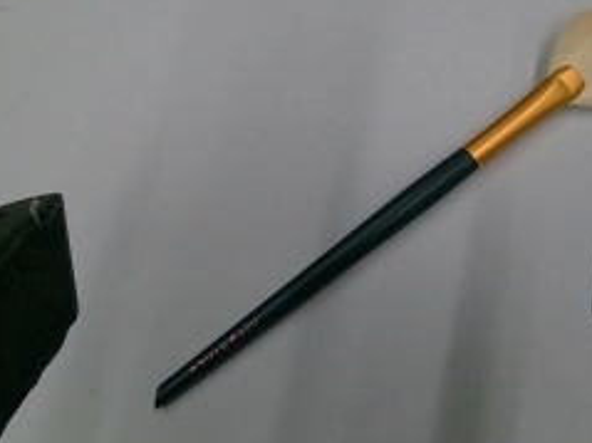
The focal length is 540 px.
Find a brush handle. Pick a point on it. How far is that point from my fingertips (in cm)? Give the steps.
Where the fingertips would meet: at (345, 220), depth ≈ 11.2 cm
Brush handle: at (457, 167), depth ≈ 14.2 cm
Ahead = object depth − fingertip depth = 14.2 − 11.2 = 3.0 cm
Right of the fingertips ≈ 3.2 cm
Down from the fingertips ≈ -1.4 cm
Straight-line distance = √(ahead² + right² + down²) = √(3.0² + 3.2² + (-1.4)²) = 4.6 cm
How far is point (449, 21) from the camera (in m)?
0.160
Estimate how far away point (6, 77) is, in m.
0.191
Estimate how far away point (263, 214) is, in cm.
15.8
